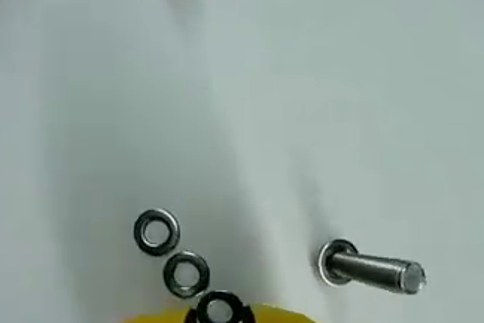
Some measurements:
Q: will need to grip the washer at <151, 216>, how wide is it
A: 2.0 centimetres.
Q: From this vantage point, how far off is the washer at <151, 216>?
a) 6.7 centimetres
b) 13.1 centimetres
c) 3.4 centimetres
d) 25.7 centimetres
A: b)
